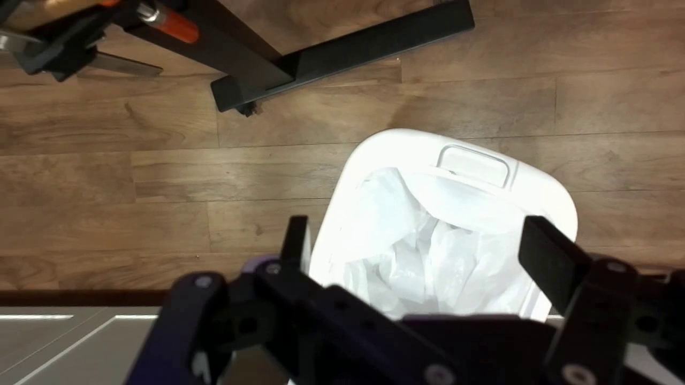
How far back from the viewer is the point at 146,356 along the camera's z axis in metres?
0.082

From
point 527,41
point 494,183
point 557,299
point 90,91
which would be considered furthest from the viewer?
point 90,91

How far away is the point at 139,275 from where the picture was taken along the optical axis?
3.848 feet

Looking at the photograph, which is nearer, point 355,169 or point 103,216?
point 355,169

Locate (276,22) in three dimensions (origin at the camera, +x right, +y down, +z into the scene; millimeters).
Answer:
(-182, -457, 1046)

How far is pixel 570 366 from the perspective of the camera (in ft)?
0.235

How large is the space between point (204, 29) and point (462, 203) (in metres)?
0.380

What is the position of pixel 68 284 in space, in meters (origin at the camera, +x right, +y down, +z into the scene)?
(-0.838, 0.276, 1.193)

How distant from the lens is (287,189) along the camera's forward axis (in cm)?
110.3

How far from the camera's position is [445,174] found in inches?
19.11

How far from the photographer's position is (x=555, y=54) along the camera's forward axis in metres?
1.000

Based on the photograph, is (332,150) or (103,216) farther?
(103,216)

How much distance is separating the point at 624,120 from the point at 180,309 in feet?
3.953

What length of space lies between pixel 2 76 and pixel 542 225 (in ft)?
4.829

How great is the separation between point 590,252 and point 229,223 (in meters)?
0.997

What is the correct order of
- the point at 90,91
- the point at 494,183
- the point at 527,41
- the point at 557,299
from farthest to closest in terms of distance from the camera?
the point at 90,91, the point at 527,41, the point at 494,183, the point at 557,299

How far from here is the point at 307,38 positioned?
104.5cm

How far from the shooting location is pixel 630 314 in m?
0.091

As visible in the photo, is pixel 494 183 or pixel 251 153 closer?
pixel 494 183

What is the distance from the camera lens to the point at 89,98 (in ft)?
3.648

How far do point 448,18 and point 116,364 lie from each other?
1.038m

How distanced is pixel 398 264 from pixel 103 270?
3.454 feet

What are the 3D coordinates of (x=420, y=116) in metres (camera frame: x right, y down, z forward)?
(0.202, -0.205, 1.049)
